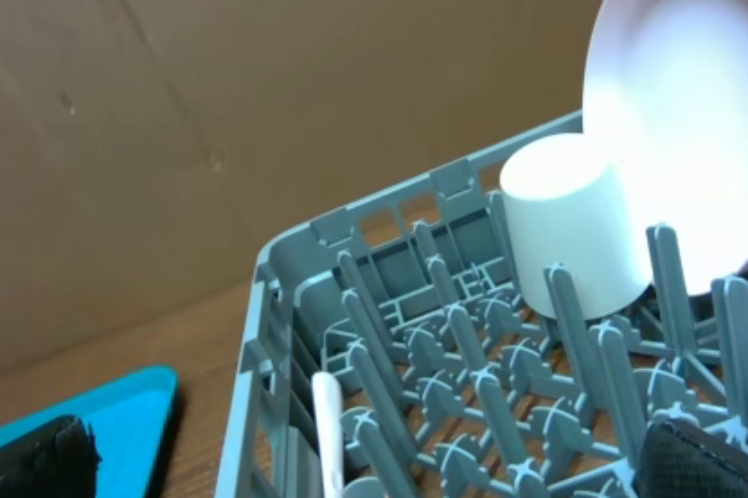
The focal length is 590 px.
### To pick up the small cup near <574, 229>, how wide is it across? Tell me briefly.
I'd say 0.061m.

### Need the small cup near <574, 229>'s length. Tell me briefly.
I'd put the small cup near <574, 229> at 0.100m.

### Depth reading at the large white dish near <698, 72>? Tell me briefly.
About 0.302m from the camera.

